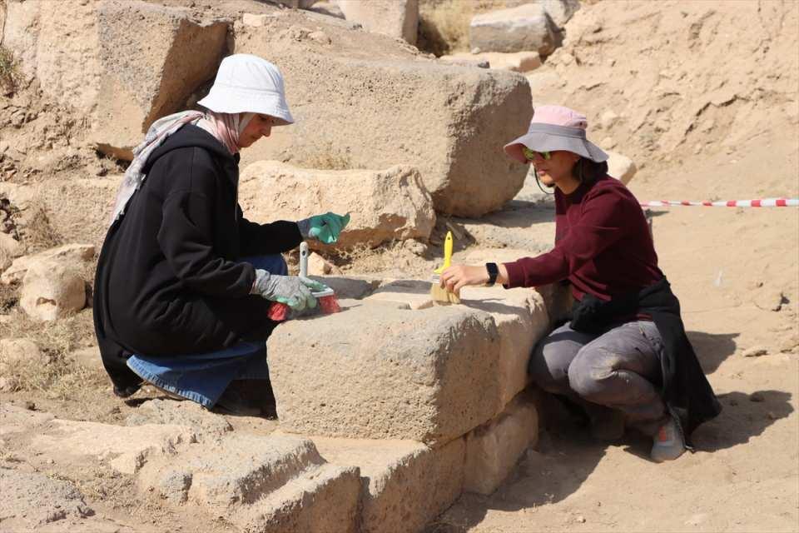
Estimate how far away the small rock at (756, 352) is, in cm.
524.4
